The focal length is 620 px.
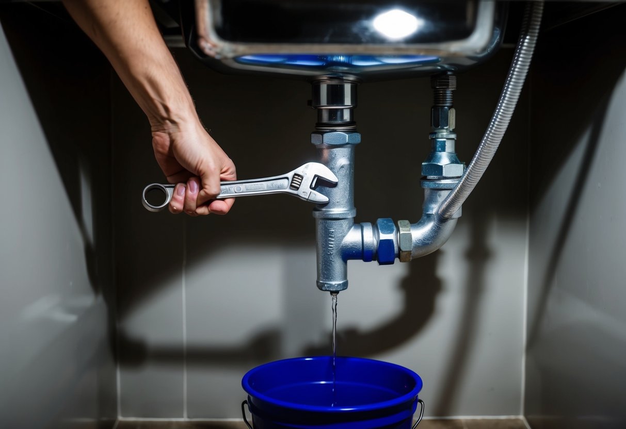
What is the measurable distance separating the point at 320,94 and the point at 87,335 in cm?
46

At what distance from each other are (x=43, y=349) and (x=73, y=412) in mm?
131

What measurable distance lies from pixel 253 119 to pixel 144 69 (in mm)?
314

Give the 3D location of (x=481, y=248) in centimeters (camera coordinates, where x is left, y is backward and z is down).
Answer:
(-25, -93, 5)

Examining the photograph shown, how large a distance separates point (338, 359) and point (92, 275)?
0.36 meters

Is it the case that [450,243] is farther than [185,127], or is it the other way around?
[450,243]

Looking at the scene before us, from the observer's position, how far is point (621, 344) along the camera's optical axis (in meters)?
0.68

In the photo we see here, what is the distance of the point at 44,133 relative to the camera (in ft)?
2.29

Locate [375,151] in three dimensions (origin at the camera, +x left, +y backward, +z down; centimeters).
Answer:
(-9, -91, -9)

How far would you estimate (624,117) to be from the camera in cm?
67

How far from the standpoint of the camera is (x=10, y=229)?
0.62 meters

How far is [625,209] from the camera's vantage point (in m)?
0.67

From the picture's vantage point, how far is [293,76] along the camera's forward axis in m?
0.72

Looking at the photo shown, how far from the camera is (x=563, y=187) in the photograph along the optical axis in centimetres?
82

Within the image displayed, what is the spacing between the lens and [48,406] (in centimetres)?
72

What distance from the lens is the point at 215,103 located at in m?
0.90

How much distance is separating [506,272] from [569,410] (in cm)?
22

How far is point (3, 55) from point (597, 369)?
29.1 inches

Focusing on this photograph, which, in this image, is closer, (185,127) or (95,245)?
(185,127)

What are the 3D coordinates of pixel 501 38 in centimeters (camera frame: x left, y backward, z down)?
(-19, -64, -18)

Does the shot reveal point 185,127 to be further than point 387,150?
No
